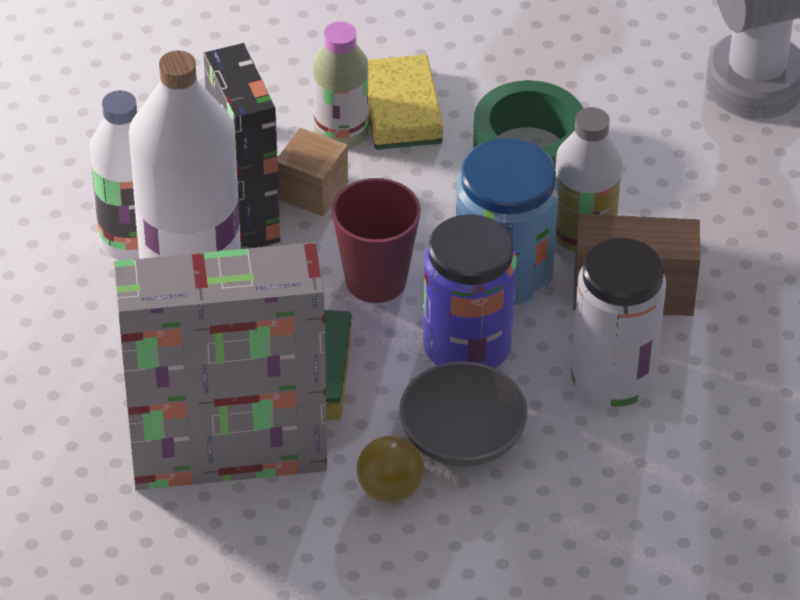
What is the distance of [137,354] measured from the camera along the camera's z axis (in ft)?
7.703

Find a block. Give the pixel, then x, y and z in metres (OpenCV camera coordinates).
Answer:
(312,171), at (-0.080, -0.117, 2.662)

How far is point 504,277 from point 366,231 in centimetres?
19.2

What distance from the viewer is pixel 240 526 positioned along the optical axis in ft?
8.043

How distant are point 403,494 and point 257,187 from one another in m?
0.337

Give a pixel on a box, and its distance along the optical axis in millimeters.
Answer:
[224,364], 2371 millimeters

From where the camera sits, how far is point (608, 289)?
243.6 centimetres

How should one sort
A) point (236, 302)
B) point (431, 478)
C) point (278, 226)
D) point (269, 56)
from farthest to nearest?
1. point (269, 56)
2. point (278, 226)
3. point (431, 478)
4. point (236, 302)

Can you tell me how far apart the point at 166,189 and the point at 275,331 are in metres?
0.168

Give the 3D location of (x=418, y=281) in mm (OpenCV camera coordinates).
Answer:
(17, -17, 2640)

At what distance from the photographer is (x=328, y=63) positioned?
2684 millimetres

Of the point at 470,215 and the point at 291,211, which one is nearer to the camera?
the point at 470,215

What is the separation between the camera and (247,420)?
2.427 m

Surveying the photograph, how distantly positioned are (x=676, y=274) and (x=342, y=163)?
33.4 cm

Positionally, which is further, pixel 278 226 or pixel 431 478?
pixel 278 226

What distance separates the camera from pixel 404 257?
101.66 inches

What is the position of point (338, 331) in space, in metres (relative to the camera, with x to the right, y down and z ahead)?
(-0.054, 0.028, 2.558)

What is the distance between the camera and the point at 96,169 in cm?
258.1

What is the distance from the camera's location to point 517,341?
2.592 meters
